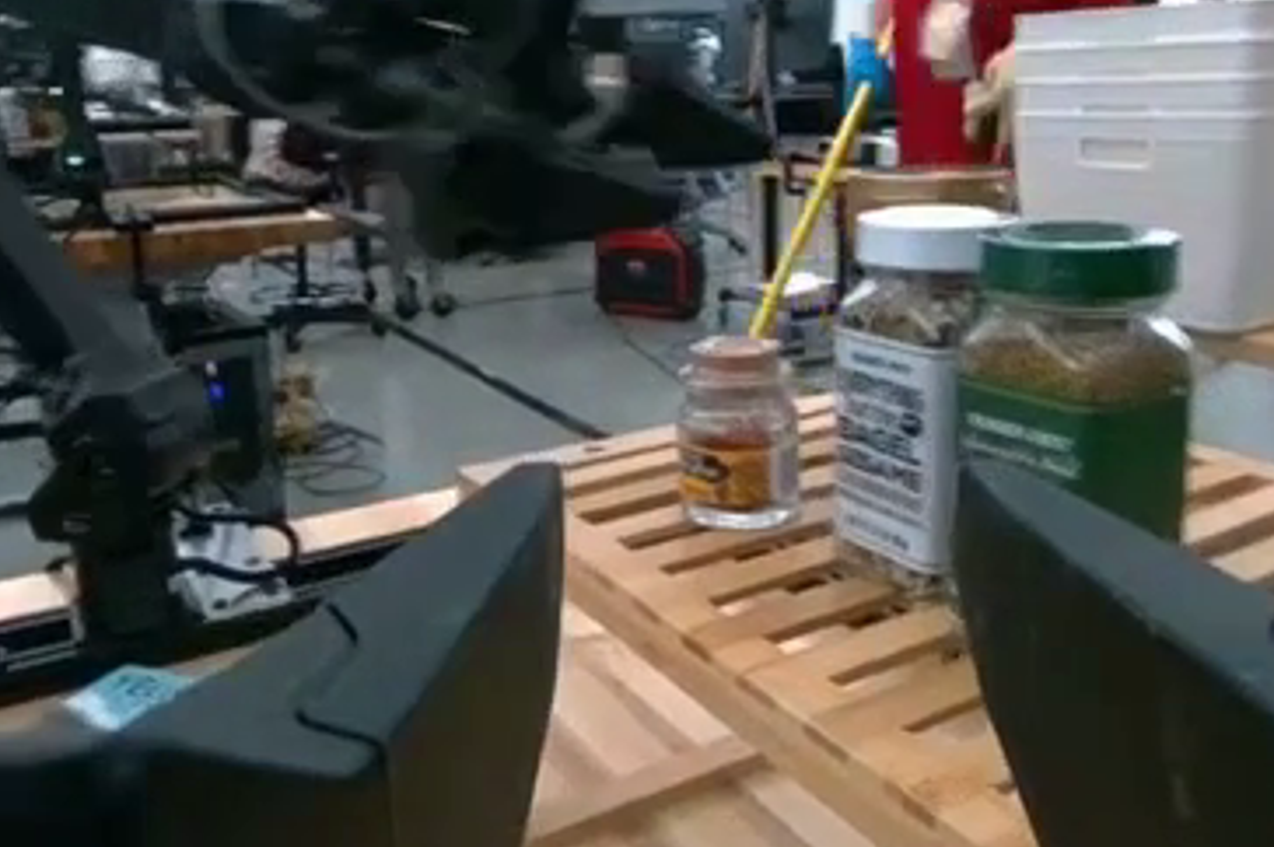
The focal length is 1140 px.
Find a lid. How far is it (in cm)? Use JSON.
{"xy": [1065, 260], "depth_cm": 25.1}
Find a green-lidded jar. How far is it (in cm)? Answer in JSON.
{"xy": [1076, 344], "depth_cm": 25.5}
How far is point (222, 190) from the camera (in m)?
2.456
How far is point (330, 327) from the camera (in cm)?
489.2
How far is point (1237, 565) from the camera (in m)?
0.330
